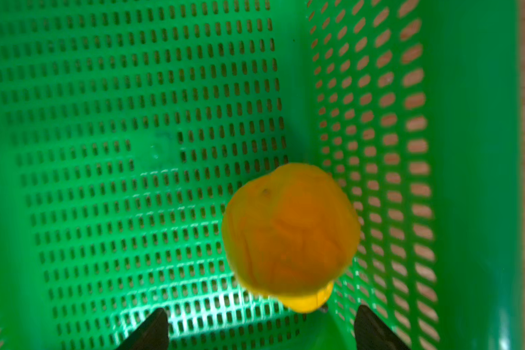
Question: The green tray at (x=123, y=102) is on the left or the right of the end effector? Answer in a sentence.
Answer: Relative to my fingers, the green tray is on my left.

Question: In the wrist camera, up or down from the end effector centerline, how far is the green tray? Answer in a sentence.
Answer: Relative to where the jaws point in the wrist view, the green tray is 7 centimetres up.

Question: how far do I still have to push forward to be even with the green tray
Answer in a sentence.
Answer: Only counting the approach direction, the green tray is forward of the fingertip plane by 8 centimetres.

